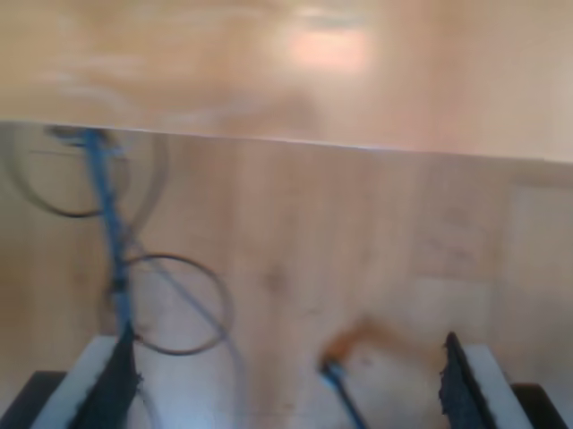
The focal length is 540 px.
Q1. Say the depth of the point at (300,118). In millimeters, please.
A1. 328 mm.

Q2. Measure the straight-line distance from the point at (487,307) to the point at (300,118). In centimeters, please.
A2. 17 cm.

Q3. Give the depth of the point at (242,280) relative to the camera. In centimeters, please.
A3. 34 cm.

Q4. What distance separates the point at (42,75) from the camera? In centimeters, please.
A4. 30 cm.

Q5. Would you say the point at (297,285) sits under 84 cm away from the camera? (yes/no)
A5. Yes.

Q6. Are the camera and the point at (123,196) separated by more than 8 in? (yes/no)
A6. Yes.

